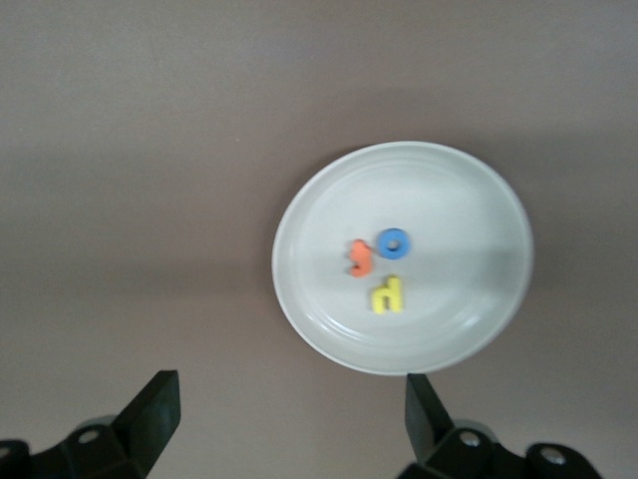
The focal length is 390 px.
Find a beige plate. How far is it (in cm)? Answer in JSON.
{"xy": [478, 200], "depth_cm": 29.0}
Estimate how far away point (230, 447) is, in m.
0.406
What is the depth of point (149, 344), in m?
0.365
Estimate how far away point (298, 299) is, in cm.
32.2
